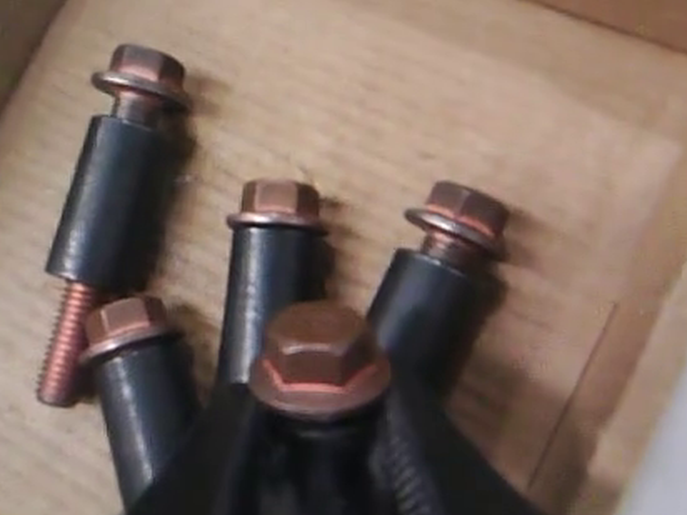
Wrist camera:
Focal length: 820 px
Give me the depth of the spot at pixel (250, 39).
7.2 inches
Estimate the camera's range to the spot at pixel (70, 460).
6.9 inches
Not the pixel distance, the real one: how far is the spot at pixel (150, 182) from the spot at pixel (676, 407)?
4.4 inches
From this vantage point, how far off is the spot at pixel (579, 130)?
6.3 inches
Let me know the depth of the spot at pixel (521, 39).
6.5 inches
